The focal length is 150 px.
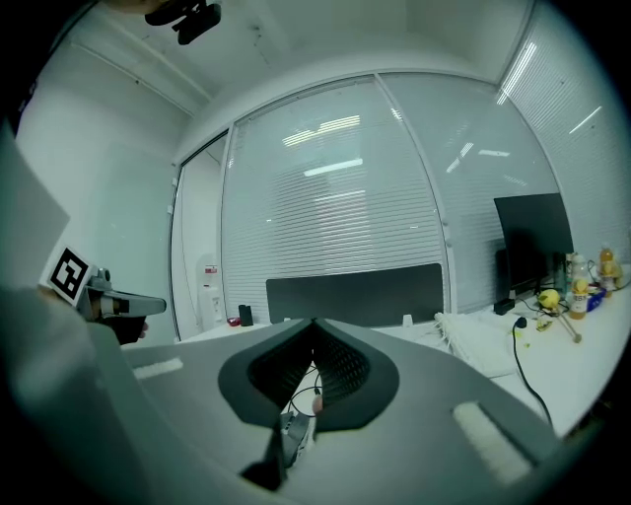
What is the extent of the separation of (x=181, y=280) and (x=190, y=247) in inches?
17.99

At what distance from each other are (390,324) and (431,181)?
0.656 metres

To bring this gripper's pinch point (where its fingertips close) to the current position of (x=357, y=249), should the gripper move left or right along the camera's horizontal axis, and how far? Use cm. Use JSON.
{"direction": "right", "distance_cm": 18.5}

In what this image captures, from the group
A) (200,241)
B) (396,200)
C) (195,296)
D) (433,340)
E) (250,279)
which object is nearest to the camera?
(433,340)

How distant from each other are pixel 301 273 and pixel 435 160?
86.4 cm

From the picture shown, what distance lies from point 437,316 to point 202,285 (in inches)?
91.75

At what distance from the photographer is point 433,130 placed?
21.68 inches

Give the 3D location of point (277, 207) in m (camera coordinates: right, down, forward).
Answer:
(-0.208, -0.213, 0.773)

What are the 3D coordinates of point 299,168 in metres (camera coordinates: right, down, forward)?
(-0.093, -0.432, 0.756)

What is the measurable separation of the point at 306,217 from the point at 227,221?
560mm

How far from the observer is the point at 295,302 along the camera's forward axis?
662 millimetres

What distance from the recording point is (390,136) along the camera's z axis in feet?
2.037

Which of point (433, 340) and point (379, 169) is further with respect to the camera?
point (379, 169)

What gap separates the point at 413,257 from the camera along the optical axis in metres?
0.557

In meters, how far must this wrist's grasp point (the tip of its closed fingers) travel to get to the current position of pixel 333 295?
0.534

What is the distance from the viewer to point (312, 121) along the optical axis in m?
0.767

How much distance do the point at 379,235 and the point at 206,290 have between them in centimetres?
205.4

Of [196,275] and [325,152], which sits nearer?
[325,152]

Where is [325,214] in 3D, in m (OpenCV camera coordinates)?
(0.045, -0.154, 0.687)

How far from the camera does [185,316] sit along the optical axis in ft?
4.750

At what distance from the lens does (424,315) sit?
49.2cm

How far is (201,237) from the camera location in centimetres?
180.0

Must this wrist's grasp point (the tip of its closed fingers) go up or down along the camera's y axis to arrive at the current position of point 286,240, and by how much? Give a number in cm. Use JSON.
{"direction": "up", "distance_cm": 8.9}

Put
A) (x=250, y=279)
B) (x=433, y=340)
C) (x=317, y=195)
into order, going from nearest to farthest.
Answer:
(x=433, y=340) < (x=317, y=195) < (x=250, y=279)

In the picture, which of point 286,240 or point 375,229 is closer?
point 375,229

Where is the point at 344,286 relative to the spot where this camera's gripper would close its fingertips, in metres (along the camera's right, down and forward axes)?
(0.125, 0.110, 0.494)

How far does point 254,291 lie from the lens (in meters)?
0.772
